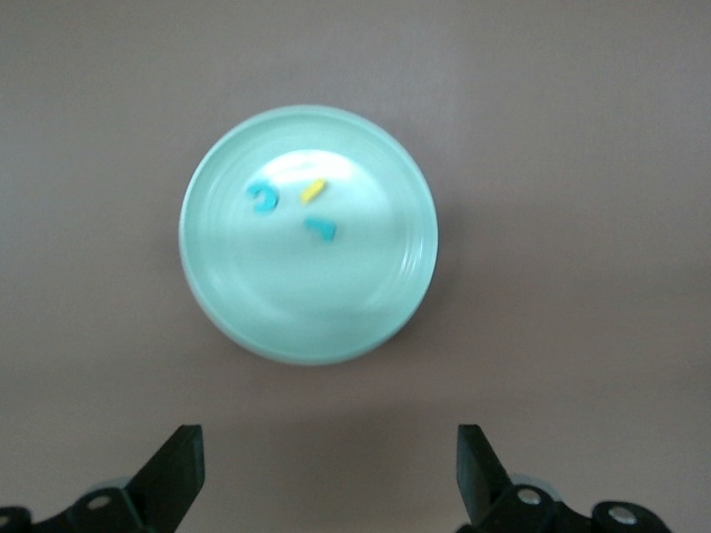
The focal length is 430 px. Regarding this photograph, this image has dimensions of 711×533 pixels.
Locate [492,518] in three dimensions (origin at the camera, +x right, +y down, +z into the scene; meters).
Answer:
(0.030, 0.055, 0.096)

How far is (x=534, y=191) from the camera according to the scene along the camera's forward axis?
1.150ft

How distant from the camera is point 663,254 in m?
0.365

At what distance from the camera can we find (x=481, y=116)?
13.26 inches

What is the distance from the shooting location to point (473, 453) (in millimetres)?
128

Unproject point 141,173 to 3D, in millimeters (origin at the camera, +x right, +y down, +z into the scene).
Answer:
(-172, -77, 339)

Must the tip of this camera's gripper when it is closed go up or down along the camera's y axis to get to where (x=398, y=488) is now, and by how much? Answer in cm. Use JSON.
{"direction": "down", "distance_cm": 14.4}

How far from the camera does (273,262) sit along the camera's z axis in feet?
1.154

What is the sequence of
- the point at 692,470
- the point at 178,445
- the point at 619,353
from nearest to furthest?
the point at 178,445 → the point at 619,353 → the point at 692,470

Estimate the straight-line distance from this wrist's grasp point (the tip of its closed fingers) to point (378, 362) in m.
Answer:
0.218

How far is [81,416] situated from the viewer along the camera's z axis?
0.383m

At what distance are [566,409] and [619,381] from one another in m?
0.054

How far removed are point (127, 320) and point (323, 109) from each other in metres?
0.240

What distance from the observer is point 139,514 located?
0.106 metres

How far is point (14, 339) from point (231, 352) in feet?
0.605

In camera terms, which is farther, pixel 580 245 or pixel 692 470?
pixel 692 470

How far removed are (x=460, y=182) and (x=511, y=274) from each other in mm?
90

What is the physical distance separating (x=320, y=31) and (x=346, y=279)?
0.190 meters

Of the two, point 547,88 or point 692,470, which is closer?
point 547,88

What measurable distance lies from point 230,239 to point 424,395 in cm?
21.7

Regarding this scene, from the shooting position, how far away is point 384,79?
1.079 feet

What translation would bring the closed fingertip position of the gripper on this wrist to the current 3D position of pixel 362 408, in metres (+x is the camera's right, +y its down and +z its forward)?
(0.014, 0.061, 0.224)

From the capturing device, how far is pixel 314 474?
0.402 meters

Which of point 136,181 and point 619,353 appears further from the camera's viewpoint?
point 619,353

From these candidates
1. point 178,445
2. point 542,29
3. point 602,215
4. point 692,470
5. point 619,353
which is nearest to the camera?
point 178,445

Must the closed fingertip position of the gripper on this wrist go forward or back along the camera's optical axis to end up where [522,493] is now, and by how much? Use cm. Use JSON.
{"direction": "back", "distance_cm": 5.9}

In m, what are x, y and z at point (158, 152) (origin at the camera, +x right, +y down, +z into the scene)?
(-0.157, -0.093, 0.336)
